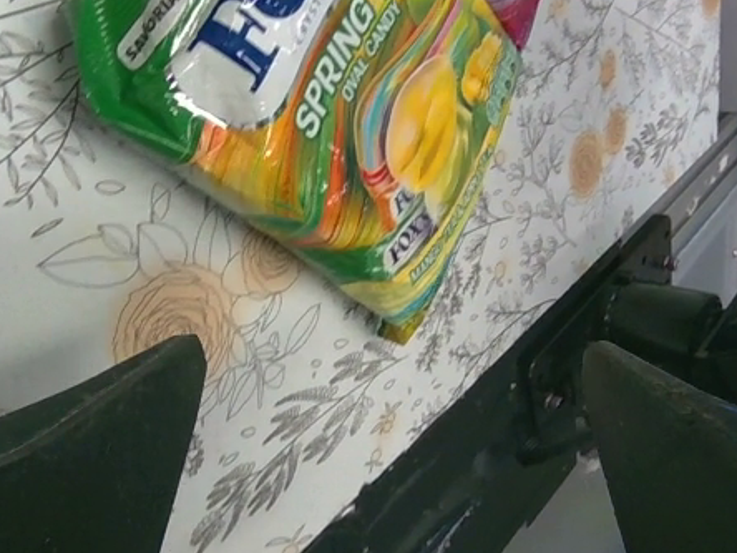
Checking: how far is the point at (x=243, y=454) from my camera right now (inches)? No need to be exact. approx. 9 in
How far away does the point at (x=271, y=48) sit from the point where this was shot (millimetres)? approx. 167 mm
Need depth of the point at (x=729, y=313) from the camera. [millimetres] approx. 338 mm
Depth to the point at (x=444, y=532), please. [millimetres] approx. 321 mm
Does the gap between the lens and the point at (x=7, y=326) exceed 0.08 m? yes
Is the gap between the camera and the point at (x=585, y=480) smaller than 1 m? yes
